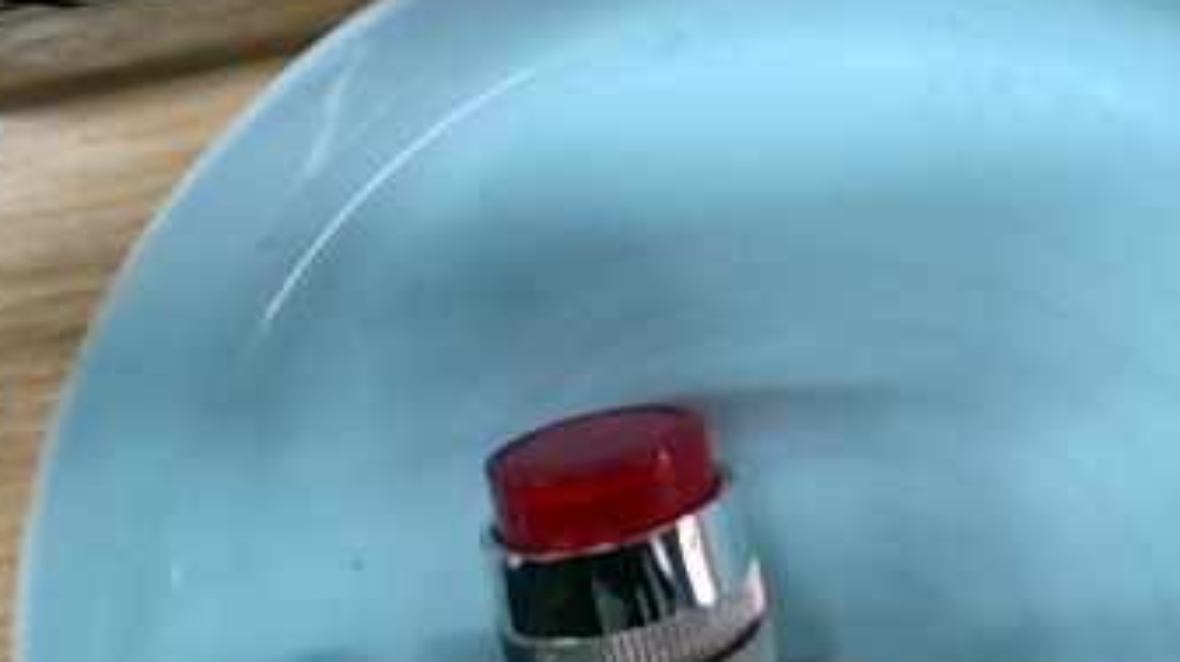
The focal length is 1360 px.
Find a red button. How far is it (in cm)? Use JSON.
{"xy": [604, 478], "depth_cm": 13.4}
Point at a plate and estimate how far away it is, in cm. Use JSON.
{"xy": [1157, 345], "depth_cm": 15.0}
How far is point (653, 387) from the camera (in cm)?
15.8
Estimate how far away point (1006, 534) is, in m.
0.15
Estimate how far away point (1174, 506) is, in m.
0.15
